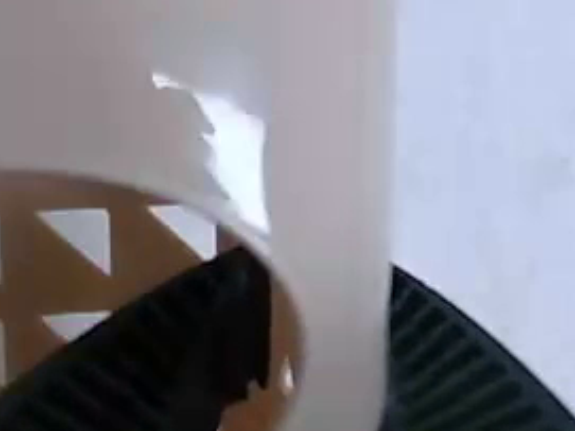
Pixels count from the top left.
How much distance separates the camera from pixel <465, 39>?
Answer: 22.6 centimetres.
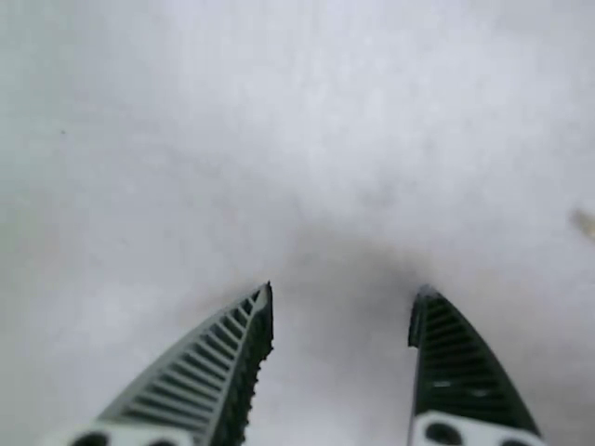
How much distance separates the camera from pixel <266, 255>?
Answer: 12.6 centimetres.
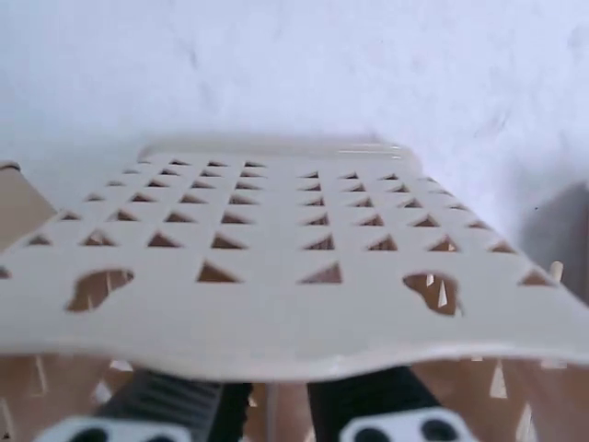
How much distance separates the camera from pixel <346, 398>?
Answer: 8.6 centimetres.
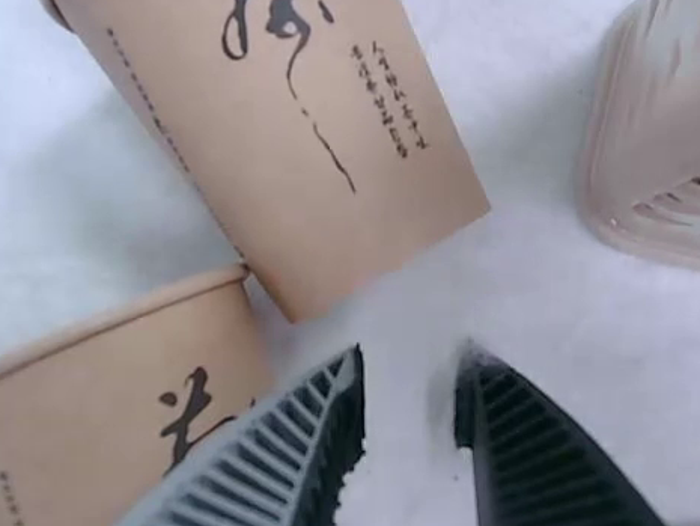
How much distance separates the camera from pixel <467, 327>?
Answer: 17.9 centimetres.
